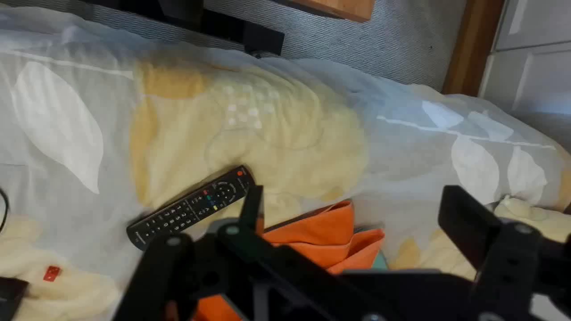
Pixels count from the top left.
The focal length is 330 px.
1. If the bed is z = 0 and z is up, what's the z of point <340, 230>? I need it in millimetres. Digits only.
16
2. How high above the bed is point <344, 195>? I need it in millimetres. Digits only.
0
